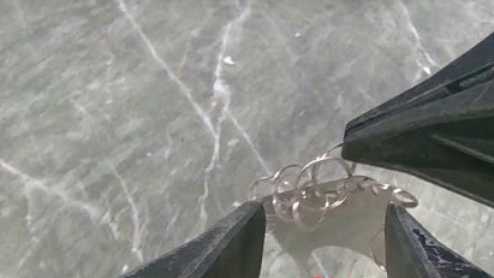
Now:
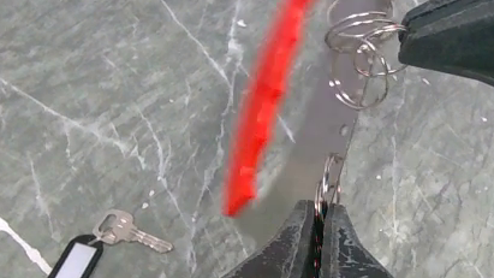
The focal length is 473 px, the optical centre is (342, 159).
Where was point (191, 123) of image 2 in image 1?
[171, 181]
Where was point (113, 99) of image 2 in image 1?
[83, 153]
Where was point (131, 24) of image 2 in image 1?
[105, 61]
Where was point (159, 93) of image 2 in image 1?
[135, 145]
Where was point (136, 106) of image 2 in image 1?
[109, 161]
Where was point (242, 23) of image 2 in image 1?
[229, 60]
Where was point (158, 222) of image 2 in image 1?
out of view
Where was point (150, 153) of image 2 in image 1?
[124, 219]
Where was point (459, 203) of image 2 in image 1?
hidden
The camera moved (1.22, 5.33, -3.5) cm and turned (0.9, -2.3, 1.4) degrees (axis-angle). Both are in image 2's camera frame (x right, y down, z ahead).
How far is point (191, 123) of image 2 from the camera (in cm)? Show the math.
Match in image 1: (171, 181)
Lens distortion: small
Without the rotation = (171, 181) rotated by (-0.9, 2.3, -1.4) degrees = (193, 192)
Disparity in y = 192 − 123 = 69 px
Pixels from centre = 192 − 159 = 33 px
Depth = (focal length × move down − pixels from centre × move ahead) / disparity = (473 × 5.33 − 33 × (-3.5)) / 69 = (2521.09 − (-115.5)) / 69 = 2636.59 / 69 = 38.2 cm
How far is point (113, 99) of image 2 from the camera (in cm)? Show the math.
Match in image 1: (83, 153)
Lens distortion: small
Without the rotation = (83, 153) rotated by (-0.9, 2.3, -1.4) degrees = (107, 166)
Disparity in y = 166 − 99 = 67 px
Pixels from centre = 166 − 159 = 7 px
Depth = (focal length × move down − pixels from centre × move ahead) / disparity = (473 × 5.33 − 7 × (-3.5)) / 67 = (2521.09 − (-24.5)) / 67 = 2545.59 / 67 = 38.0 cm
